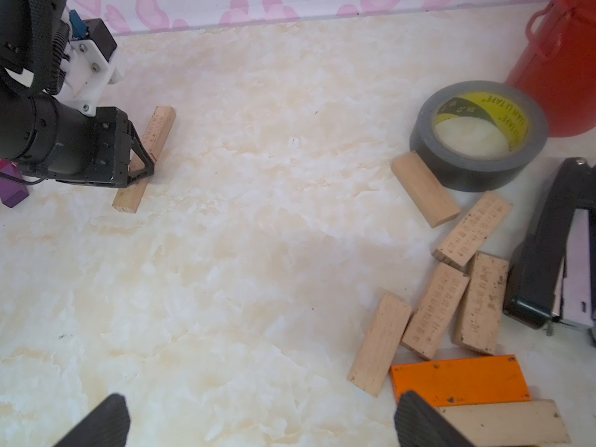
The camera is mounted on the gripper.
Looking at the fingertips, which is closer: the spare blocks seen at <433, 307> or the stapler seen at <580, 253>?
Answer: the spare blocks
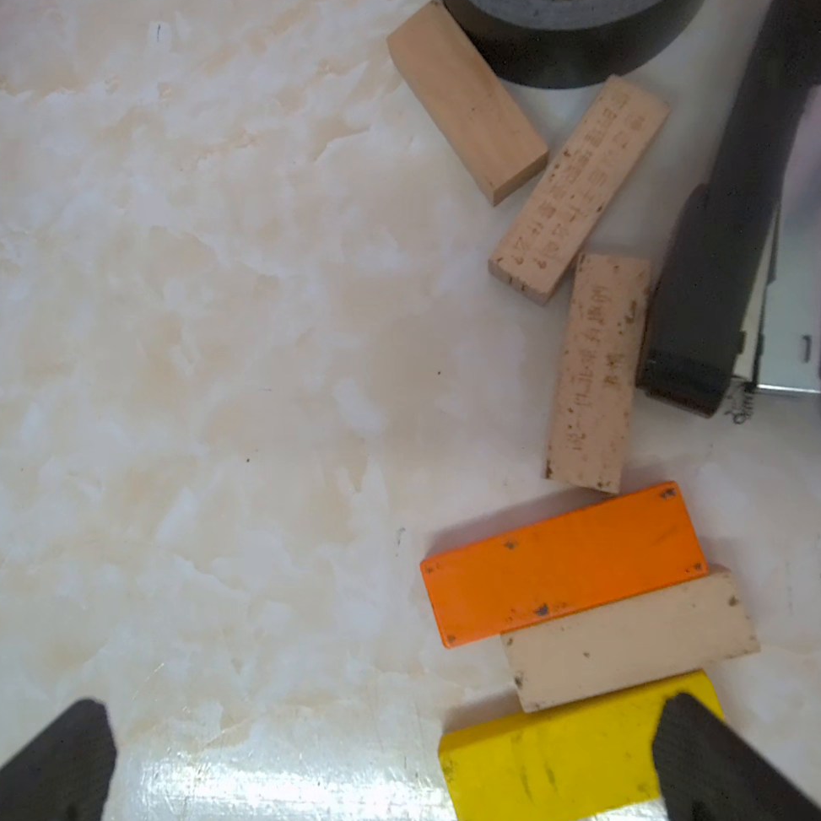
Looking at the fingertips, which is closer: the black stapler seen at <798, 189> or the pale block seen at <631, 640>?
Answer: the pale block
